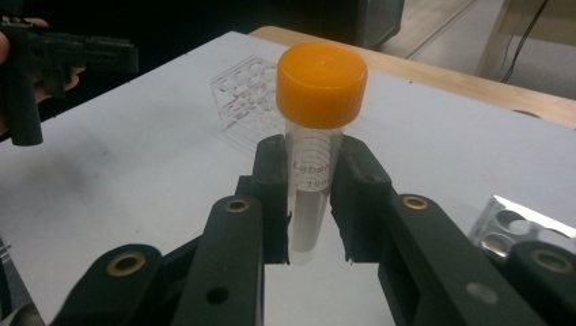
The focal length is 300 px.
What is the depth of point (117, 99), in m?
0.476
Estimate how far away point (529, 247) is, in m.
0.061
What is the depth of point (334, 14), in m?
1.450
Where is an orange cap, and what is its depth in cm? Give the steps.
Position in the image: (322, 71)
Edge pixels: (278, 83), (363, 88)
Size in pixels = sqrt((363 - 278)**2 + (88 - 83)**2) = 85 px
Physical size ~ 2.0 cm
Distance = focal length * physical size / size in pixels = 300 * 2.0 / 85 = 7.1 cm
